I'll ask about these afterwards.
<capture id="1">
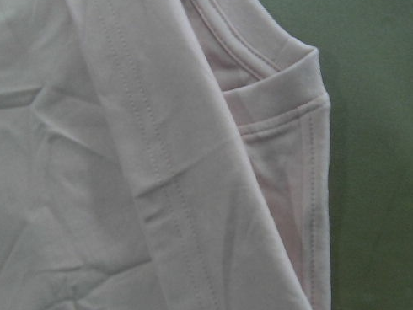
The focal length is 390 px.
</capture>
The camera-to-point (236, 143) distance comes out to sixteen centimetres.
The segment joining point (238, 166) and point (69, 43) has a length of ten centimetres.
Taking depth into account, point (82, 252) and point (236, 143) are eight centimetres apart.
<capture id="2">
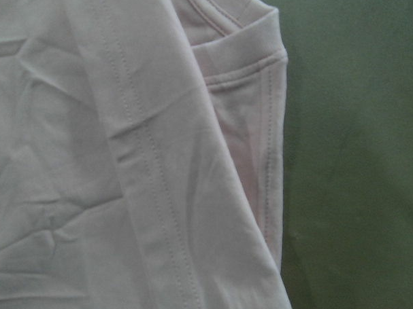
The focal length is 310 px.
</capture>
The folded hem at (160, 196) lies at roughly fifteen centimetres from the camera.
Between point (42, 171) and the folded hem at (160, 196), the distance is six centimetres.
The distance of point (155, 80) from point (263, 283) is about eleven centimetres.
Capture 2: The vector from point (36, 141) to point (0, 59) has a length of five centimetres.
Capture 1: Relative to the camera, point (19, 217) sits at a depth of eighteen centimetres.
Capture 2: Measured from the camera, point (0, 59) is sixteen centimetres away.
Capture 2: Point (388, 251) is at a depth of fourteen centimetres.
